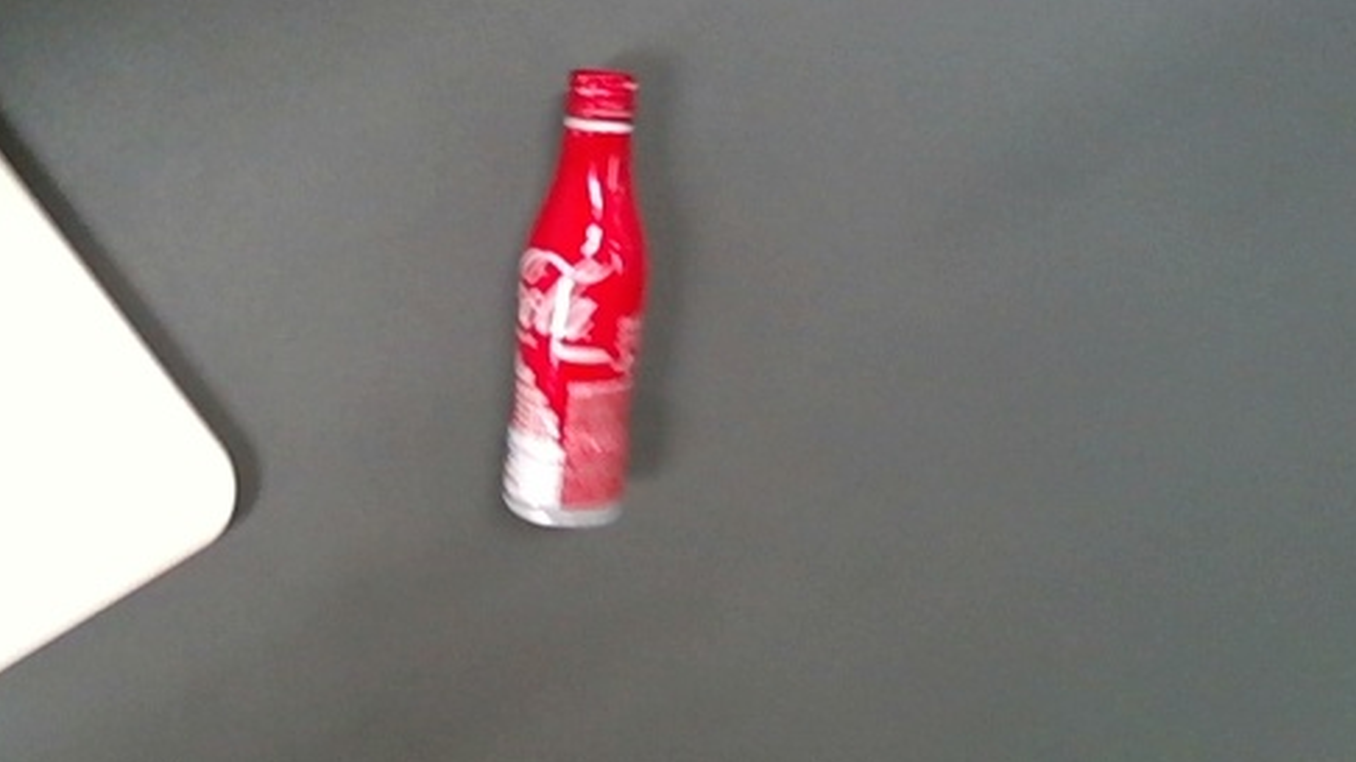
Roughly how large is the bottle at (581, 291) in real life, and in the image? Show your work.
Physical size ≈ 18.8 cm
Endpoints: (561, 529), (601, 70)
Size in the image = √((601 − 561)² + (529 − 70)²) = 461 px
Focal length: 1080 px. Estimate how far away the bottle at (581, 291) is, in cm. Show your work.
Depth = focal length × physical size / size in the image = 1080 × 18.8 / 461 = 44.0 cm
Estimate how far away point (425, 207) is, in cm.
46.8
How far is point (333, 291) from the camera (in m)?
0.479
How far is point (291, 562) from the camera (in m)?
0.520
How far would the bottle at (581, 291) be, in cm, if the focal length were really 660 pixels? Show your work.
Depth = focal length × physical size / size in the image = 660 × 18.8 / 461 = 26.9 cm
